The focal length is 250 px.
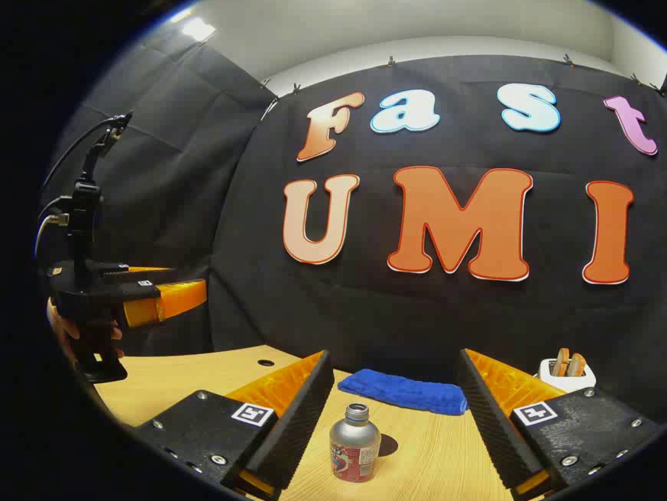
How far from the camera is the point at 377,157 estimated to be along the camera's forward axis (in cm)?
64.9

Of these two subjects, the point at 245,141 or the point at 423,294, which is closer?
the point at 423,294

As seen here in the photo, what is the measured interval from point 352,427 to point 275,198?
2.489ft

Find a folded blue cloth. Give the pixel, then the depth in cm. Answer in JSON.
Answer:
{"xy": [403, 391], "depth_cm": 46.7}

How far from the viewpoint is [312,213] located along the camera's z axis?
2.336 ft

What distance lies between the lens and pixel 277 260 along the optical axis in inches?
29.89

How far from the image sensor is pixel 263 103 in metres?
1.056

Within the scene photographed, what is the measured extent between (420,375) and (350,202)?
54.9 cm

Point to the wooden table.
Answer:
(430,463)

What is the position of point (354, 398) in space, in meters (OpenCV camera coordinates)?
(0.023, 0.386, 0.468)

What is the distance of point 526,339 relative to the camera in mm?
383

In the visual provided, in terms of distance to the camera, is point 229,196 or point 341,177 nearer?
point 341,177

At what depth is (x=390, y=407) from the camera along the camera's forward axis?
1.428 feet

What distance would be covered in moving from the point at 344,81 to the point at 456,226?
3.036 ft

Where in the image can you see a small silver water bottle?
(355, 452)

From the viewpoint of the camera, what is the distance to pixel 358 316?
1.973 ft

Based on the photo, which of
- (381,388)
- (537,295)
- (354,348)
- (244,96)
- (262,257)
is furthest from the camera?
(244,96)

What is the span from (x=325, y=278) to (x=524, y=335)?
0.528 meters

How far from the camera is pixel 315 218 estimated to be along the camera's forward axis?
0.700 meters

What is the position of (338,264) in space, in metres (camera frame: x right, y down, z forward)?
(0.013, 0.041, 0.641)
